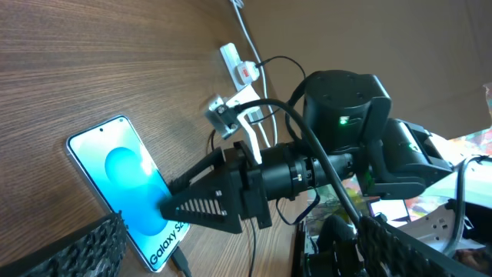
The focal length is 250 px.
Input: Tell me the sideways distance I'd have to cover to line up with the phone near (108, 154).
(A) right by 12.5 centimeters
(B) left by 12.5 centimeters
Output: B
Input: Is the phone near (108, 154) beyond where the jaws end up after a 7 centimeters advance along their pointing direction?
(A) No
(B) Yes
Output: B
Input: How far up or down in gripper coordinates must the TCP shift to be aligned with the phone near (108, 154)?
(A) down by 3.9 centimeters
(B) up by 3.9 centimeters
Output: A
